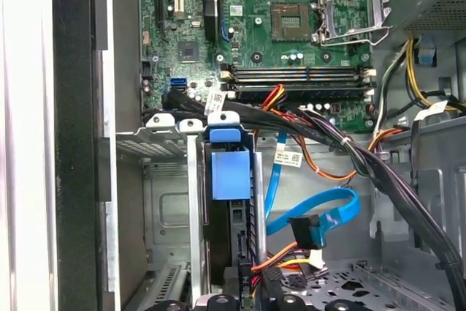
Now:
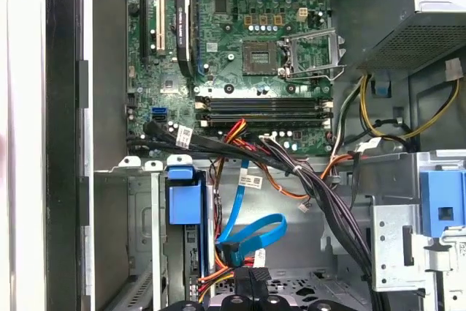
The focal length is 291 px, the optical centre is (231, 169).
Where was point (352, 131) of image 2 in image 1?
[394, 104]
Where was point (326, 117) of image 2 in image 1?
[368, 87]
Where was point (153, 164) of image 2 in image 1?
[190, 123]
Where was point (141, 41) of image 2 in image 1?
[156, 2]
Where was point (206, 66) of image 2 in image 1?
[231, 30]
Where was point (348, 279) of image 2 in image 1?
[397, 271]
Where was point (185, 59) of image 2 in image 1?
[213, 14]
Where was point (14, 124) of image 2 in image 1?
[12, 101]
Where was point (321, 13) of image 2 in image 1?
out of view
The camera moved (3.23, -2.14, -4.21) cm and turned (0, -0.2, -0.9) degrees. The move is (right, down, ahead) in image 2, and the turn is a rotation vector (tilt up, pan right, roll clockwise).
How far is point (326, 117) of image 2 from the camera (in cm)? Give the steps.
In image 1: (368, 87)
Lens distortion: small
Without the rotation = (368, 87) rotated by (0, 0.2, 0.9) degrees = (371, 89)
Parallax in x = 371 - 326 = 45 px
Pixels from centre = 371 - 231 = 140 px
Depth = (focal length * move right - pixels from centre * move ahead) / parallax = (291 * 3.23 - 140 * (-4.21)) / 45 = (939.93 - (-589.4)) / 45 = 1529.33 / 45 = 34.0 cm
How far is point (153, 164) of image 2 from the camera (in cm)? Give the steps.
In image 1: (190, 123)
Lens distortion: small
Without the rotation = (190, 123) rotated by (0, 0.2, 0.9) degrees = (192, 122)
Parallax in y = 122 - 164 = -42 px
Pixels from centre = 122 - 169 = -47 px
Depth = (focal length * move down - pixels from centre * move ahead) / parallax = (291 * (-2.14) - (-47) * (-4.21)) / (-42) = (-622.74 - 197.87) / (-42) = -820.61 / (-42) = 19.5 cm
